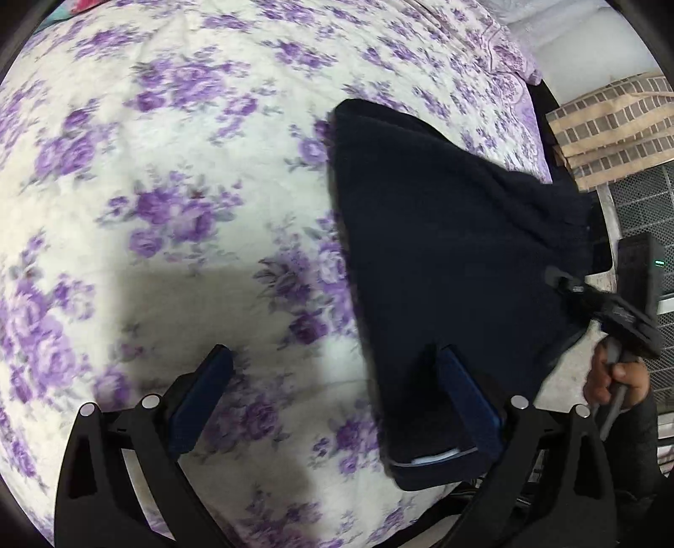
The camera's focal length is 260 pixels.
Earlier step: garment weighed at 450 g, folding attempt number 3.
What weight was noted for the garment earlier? The garment was noted as weighing 450 g.
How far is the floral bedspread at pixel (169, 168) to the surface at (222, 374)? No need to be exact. About 10 cm.
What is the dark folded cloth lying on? It is lying on a white fabric with purple flowers.
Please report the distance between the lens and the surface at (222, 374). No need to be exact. About 10 cm.
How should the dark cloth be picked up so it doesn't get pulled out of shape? Grip it gently and lift slowly
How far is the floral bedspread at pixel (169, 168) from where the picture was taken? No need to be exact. About 10 cm.
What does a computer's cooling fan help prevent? Overheating
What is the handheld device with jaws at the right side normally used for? Gripping and picking things up
